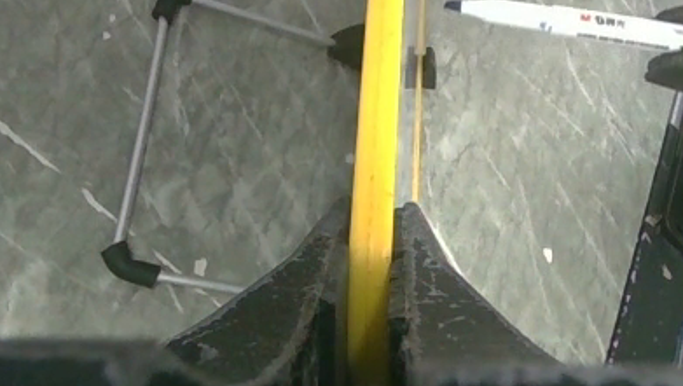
How far does the camera sit from the spot at pixel (255, 259)?
Answer:
0.381 m
What depth does the camera see the spot at pixel (289, 177) at?
Answer:
0.406 m
How far is the spot at pixel (137, 193) from me, looking through this camera?
Answer:
0.357 m
How far is the spot at pixel (137, 193) from the spot at pixel (289, 177)?
Answer:
0.083 m
Hey, which is nearer the camera, the spot at pixel (575, 142) or the spot at pixel (166, 133)?
Answer:
the spot at pixel (166, 133)
